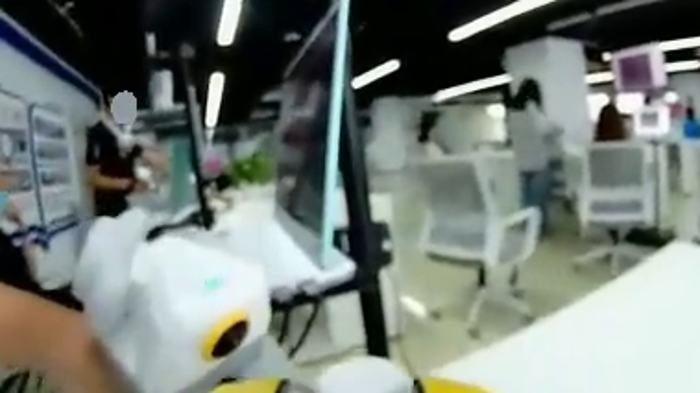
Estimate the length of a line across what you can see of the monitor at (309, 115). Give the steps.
Actual size ≈ 24.0 cm
Edges: (299, 242), (317, 27)
Size in the image = √((317 − 299)² + (242 − 27)²) = 216 px
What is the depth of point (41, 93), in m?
2.641
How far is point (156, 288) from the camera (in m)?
0.134
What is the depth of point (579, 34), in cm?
455.7
